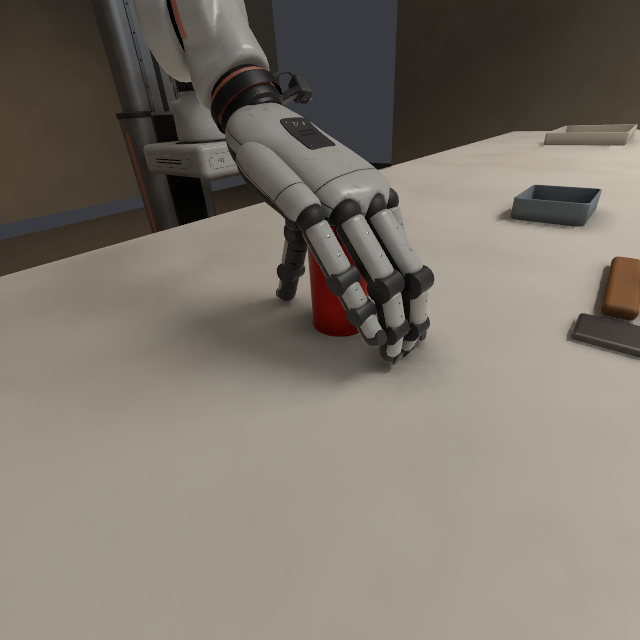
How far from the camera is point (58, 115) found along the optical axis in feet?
14.663

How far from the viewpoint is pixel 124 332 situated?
1.313ft

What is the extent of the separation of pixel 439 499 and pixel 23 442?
0.298 metres

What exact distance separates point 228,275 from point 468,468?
40.7 centimetres

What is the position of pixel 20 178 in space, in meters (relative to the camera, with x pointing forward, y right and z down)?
(4.366, -3.641, -1.720)

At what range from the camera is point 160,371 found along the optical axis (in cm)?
33.4

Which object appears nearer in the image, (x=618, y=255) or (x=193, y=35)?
(x=193, y=35)

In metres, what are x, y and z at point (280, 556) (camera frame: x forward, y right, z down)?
(0.189, -0.021, 0.125)

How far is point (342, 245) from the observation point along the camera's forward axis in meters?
0.318

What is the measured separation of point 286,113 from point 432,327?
24.2cm

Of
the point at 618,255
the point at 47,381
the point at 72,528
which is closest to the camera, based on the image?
the point at 72,528

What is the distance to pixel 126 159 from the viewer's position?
5189 millimetres

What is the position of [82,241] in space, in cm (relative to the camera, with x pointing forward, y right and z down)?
(351.8, -232.6, -76.9)

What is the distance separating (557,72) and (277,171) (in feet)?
17.199

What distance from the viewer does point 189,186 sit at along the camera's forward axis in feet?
3.943

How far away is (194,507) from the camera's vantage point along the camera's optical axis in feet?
0.708

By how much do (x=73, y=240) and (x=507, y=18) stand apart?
526.5cm

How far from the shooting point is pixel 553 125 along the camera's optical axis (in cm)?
417.1

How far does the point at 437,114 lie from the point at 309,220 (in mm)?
5638

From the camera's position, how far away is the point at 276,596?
0.174 m

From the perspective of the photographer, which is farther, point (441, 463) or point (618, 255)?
point (618, 255)

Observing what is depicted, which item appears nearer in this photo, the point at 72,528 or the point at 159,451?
the point at 72,528

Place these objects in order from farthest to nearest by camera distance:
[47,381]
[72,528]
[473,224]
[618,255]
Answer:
[473,224] > [618,255] > [47,381] > [72,528]
